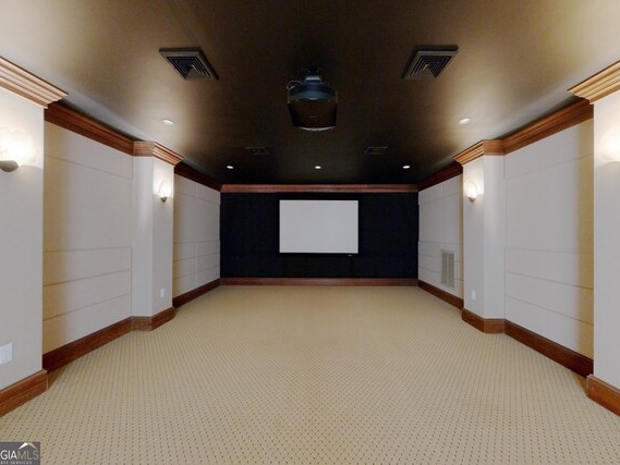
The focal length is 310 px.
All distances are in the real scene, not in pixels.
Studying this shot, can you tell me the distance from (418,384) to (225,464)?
5.40ft

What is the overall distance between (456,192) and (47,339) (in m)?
5.93

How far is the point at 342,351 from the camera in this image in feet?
11.1

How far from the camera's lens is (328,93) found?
7.19 ft

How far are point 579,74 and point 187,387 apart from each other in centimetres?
394

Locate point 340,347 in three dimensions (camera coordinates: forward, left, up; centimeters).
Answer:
(348, -35, -130)

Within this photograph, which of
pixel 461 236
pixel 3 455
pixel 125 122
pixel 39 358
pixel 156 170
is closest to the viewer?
pixel 3 455

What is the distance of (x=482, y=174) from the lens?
408cm

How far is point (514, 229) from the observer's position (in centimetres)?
377

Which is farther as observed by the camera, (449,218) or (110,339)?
(449,218)

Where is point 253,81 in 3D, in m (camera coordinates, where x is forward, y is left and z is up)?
(2.44, 0.44, 1.18)

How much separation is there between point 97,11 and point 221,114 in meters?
1.47

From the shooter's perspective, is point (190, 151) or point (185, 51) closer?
point (185, 51)

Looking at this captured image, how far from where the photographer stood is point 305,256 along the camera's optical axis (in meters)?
7.65

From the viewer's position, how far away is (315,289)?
7058 millimetres

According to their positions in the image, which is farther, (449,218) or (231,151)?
(449,218)

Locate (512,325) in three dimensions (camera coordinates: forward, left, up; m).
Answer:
(3.78, -2.51, -1.15)

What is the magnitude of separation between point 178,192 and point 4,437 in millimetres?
4054

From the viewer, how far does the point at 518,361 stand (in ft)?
10.1

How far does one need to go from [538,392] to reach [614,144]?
78.2 inches

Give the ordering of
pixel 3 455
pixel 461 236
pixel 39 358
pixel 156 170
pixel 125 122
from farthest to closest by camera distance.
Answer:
pixel 461 236
pixel 156 170
pixel 125 122
pixel 39 358
pixel 3 455

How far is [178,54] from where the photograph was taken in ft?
6.91

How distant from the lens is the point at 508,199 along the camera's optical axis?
390 cm
